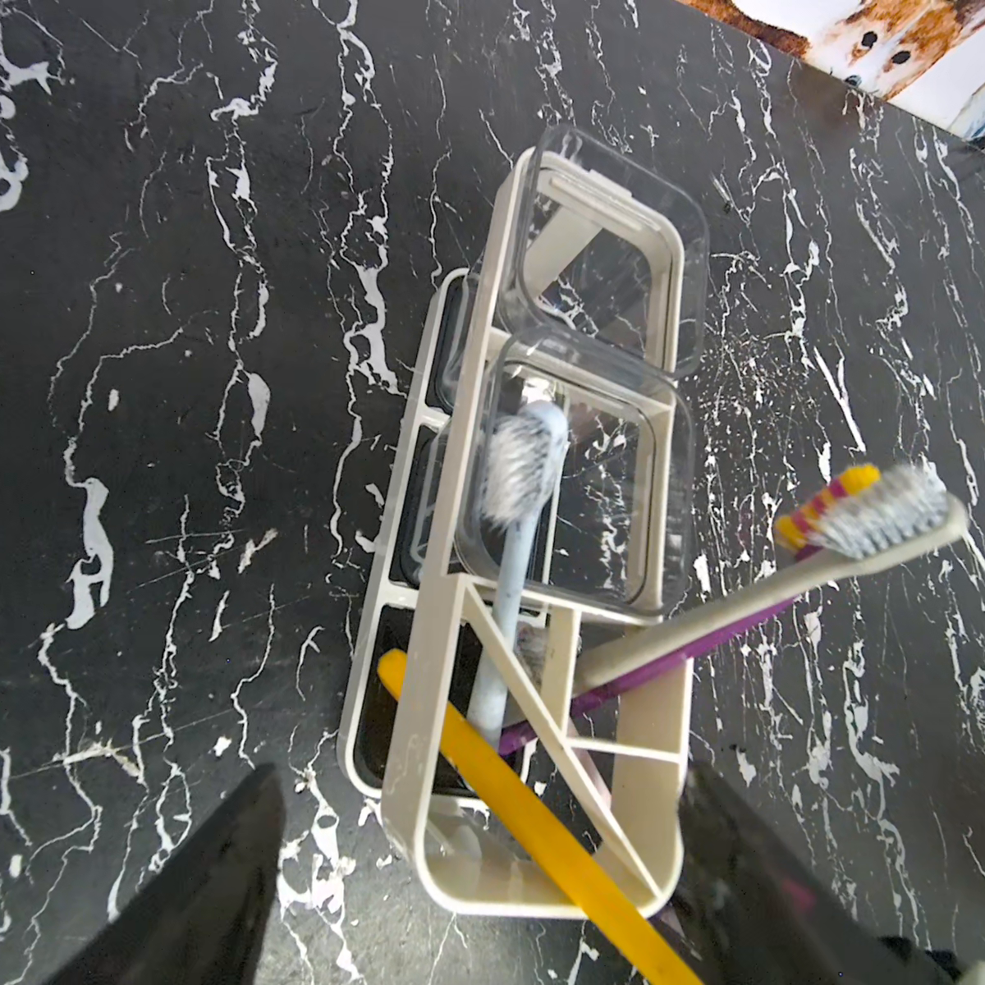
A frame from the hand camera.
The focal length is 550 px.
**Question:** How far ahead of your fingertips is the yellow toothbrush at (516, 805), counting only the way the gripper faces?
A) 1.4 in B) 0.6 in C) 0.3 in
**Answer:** A)

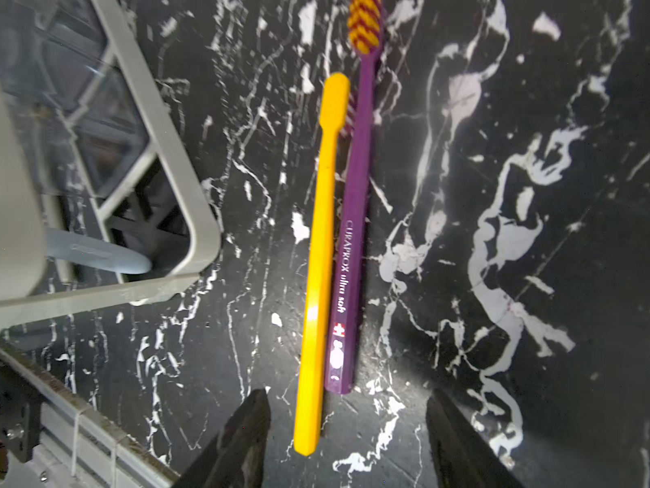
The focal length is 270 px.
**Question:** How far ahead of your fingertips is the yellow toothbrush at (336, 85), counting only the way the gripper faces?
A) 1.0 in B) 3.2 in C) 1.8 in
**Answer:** B)

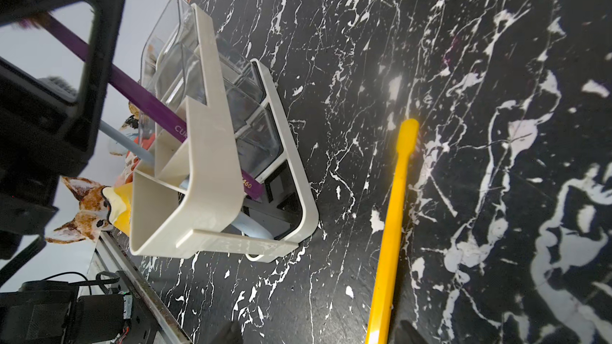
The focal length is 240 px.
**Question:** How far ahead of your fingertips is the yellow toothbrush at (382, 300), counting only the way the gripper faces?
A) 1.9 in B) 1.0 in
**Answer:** A)

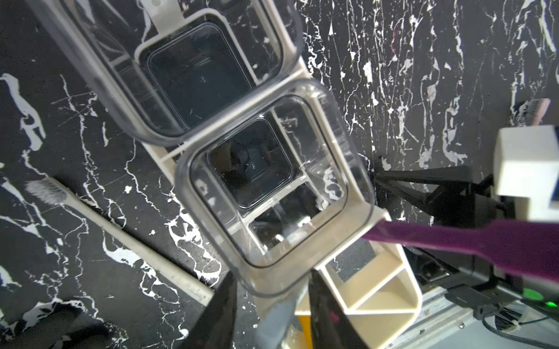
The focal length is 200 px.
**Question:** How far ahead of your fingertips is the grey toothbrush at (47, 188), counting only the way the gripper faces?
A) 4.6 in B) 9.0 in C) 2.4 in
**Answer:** C)

